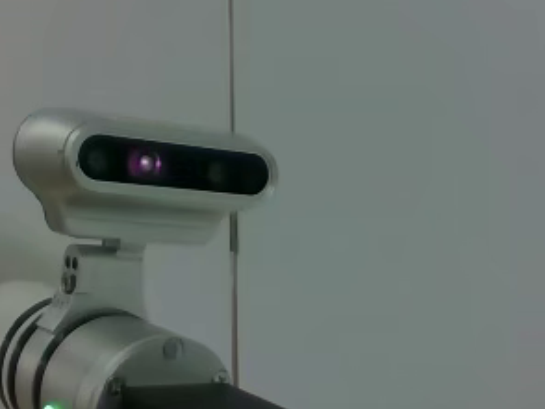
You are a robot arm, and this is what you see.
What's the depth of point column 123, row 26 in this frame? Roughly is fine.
749 mm
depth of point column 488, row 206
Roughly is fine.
807 mm
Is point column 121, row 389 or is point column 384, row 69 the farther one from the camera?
Point column 384, row 69
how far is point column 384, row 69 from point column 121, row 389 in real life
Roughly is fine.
454 mm
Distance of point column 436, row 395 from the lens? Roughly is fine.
818 mm
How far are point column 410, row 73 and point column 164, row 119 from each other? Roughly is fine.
174 mm
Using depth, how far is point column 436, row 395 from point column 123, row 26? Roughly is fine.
345 mm
